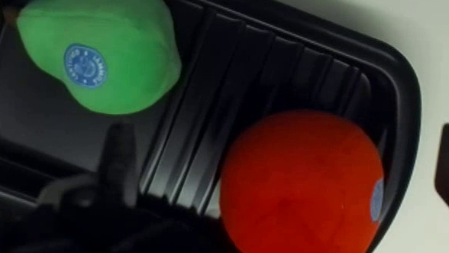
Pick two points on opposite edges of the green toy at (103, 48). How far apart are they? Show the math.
Physical span ~ 7.2 cm
Opposite edges: (34, 63), (174, 34)
Apparent span = sqrt((174 - 34)**2 + (63 - 34)**2) = 143 px
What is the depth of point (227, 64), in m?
0.311
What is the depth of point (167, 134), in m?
0.318
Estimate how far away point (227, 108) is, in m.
0.314
